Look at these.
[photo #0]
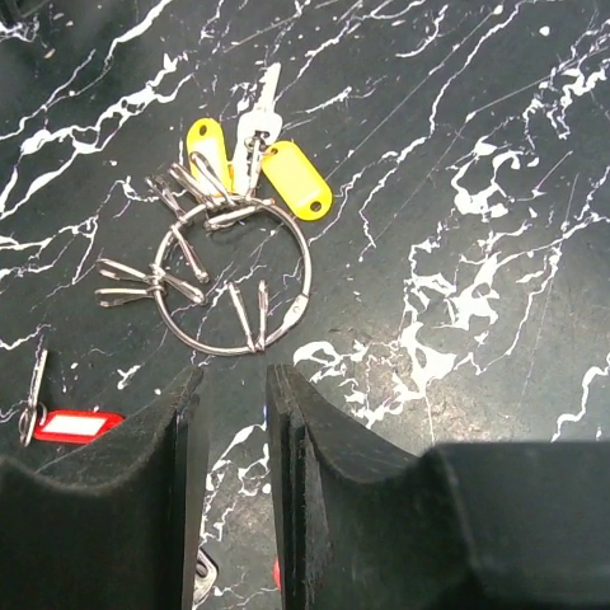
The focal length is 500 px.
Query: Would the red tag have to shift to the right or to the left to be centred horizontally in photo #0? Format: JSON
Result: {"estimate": "right"}
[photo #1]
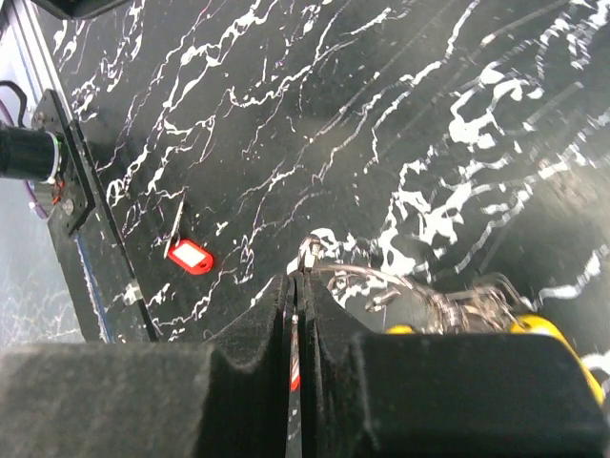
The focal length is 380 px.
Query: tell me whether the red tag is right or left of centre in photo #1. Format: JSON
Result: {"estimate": "left"}
